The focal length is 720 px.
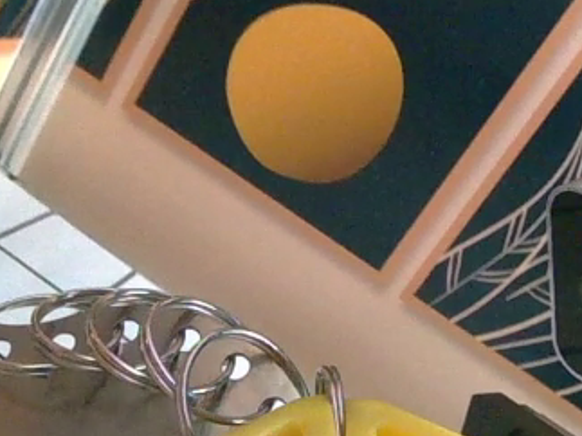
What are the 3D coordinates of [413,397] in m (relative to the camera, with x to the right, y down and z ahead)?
(0.130, 0.188, 0.757)

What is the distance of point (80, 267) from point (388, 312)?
0.31 m

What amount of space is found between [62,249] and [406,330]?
348 mm

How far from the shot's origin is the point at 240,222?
753 mm

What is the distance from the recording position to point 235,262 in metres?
0.77

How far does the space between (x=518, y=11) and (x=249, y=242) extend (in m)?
0.35

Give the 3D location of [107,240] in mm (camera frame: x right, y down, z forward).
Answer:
(-202, 24, 799)

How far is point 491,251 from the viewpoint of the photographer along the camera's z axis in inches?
27.43

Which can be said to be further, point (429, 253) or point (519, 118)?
point (429, 253)

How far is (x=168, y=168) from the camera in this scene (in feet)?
2.48

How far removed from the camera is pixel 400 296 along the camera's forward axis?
732mm

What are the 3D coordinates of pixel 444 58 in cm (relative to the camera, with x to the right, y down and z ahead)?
(14.4, -15.0, 65.8)

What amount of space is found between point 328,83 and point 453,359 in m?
0.31

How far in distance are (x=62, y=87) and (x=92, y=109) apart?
0.132 feet

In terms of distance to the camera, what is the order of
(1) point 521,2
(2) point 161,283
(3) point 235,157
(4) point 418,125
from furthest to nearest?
(2) point 161,283 > (3) point 235,157 > (4) point 418,125 > (1) point 521,2

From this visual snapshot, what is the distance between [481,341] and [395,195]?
0.17m

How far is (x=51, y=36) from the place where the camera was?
0.72 metres

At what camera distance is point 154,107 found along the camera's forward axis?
2.439ft

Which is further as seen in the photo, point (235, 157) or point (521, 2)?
point (235, 157)

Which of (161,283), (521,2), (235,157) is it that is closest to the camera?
(521,2)

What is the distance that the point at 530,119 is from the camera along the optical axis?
0.65m

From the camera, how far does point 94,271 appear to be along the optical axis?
0.66 metres

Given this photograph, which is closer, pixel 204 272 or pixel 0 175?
pixel 0 175
